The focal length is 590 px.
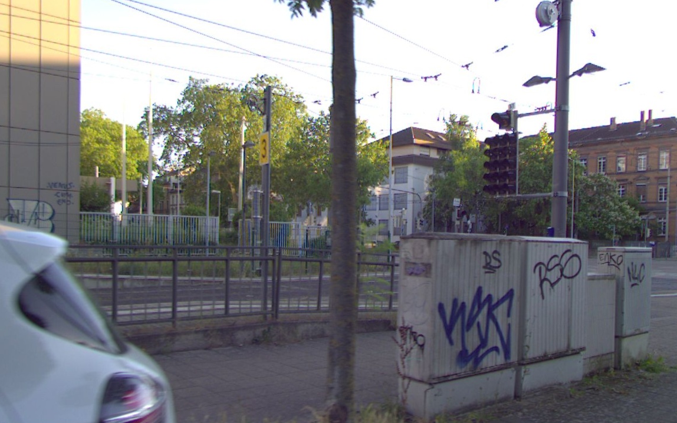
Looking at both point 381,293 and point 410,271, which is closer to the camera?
point 381,293

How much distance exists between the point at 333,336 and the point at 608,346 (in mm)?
3411

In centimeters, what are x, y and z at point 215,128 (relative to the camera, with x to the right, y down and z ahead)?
(-1452, -934, 6952)

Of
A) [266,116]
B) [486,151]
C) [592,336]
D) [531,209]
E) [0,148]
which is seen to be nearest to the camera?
[592,336]

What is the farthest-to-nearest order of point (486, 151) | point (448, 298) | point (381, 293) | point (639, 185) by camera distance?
point (639, 185)
point (486, 151)
point (448, 298)
point (381, 293)

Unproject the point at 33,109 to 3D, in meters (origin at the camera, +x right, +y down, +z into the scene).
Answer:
(-12.45, -3.98, 24.00)

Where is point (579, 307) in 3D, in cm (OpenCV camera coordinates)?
(236, 91, 574)

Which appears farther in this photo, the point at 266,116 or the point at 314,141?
the point at 314,141

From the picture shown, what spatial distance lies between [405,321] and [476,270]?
69 centimetres

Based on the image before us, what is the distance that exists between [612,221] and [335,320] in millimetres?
61960

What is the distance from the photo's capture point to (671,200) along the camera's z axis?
71831 mm

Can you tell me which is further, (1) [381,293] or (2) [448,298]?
(2) [448,298]

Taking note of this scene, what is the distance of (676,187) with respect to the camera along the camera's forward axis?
76.1 metres

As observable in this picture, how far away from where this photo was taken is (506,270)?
4924mm

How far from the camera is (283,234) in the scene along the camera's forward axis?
114ft

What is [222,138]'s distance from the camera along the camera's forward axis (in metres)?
76.0

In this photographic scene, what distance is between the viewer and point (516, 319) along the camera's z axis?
5031mm

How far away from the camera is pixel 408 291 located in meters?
4.56

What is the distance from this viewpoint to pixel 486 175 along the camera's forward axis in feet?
44.9

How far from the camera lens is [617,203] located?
67.4 metres

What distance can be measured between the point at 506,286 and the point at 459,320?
65 centimetres

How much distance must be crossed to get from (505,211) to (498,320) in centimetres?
7724

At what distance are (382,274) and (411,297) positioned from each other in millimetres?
1267
